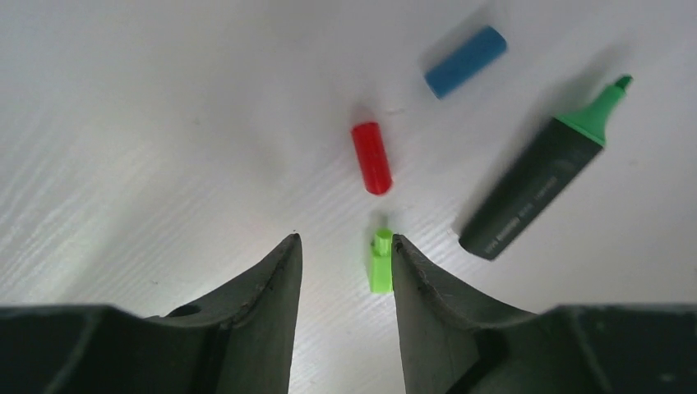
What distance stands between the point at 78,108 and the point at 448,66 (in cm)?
14.9

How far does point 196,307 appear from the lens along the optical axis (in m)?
0.075

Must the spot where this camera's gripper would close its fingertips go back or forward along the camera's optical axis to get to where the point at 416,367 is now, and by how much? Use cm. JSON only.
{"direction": "back", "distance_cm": 6.1}

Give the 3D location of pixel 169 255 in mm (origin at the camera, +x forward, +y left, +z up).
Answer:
(181, 93, -30)

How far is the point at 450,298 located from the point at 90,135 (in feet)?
0.512

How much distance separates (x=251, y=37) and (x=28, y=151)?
0.109m

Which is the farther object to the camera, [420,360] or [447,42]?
[447,42]

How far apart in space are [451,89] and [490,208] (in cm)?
6.3

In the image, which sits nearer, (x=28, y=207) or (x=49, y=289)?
(x=28, y=207)

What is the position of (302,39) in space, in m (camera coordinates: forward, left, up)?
(0.134, 0.018, 0.060)

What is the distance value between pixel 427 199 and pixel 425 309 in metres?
0.101

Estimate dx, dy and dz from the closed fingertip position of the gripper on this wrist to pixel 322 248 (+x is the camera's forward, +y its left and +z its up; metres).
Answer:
(0.035, 0.013, -0.008)

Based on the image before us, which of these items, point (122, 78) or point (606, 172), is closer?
point (122, 78)

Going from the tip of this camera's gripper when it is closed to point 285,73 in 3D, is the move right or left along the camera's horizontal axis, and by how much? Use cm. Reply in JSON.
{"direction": "left", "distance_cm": 2.4}

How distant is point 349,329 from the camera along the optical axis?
0.218 m

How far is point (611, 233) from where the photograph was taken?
19.2cm

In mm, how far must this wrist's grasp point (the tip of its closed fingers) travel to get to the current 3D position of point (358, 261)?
45

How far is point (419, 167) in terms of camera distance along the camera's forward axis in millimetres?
164

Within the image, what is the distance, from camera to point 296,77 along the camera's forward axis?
0.140m

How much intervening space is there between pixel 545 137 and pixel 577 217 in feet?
0.204

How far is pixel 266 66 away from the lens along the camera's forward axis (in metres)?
0.138

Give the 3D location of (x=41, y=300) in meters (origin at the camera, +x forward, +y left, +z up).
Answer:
(0.191, 0.169, -0.056)

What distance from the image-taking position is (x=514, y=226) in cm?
16.8

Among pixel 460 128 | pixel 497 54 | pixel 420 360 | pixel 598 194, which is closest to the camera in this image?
pixel 420 360

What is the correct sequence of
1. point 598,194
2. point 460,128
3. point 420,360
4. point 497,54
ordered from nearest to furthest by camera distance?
point 420,360 → point 497,54 → point 460,128 → point 598,194

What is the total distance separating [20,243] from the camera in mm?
172

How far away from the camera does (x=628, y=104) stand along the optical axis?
0.155 metres
